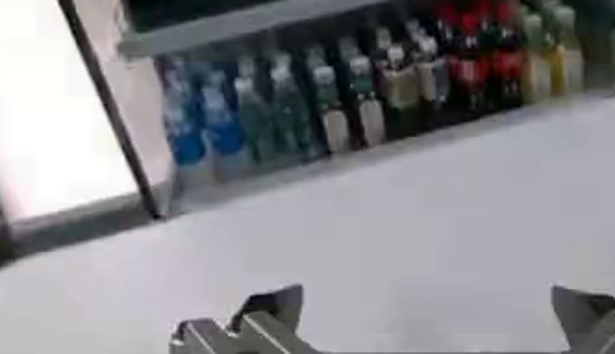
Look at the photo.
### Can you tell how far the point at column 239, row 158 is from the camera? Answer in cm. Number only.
124.1

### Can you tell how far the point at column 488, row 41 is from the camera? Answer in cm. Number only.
116.5

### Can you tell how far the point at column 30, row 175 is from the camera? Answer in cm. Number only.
192.5

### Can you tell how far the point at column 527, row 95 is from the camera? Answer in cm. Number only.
122.4

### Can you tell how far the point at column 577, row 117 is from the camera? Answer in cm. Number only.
39.9

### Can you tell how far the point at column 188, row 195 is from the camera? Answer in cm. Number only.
126.0

